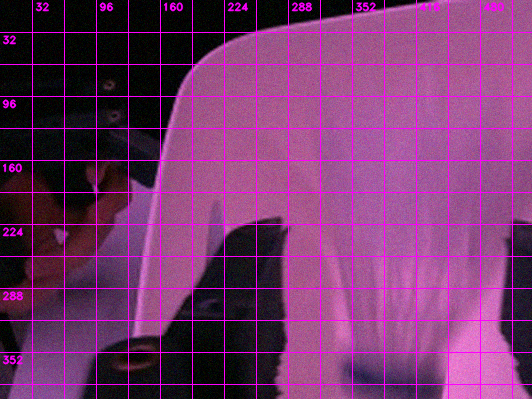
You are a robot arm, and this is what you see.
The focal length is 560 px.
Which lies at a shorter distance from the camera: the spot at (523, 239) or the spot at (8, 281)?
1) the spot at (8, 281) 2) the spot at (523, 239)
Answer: 2
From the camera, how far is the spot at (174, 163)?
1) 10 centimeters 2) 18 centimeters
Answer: 2
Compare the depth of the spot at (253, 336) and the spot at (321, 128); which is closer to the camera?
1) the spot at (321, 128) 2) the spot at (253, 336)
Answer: 2
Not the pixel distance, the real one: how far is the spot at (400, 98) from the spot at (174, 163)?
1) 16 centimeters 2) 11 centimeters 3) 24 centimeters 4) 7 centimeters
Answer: 2
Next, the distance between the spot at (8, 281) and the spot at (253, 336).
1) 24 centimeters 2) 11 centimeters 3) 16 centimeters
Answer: 1
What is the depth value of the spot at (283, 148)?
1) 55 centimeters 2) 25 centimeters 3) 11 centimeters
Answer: 2
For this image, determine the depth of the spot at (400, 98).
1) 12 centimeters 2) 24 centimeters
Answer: 2
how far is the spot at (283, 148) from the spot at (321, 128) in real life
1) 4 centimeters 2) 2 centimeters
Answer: 2
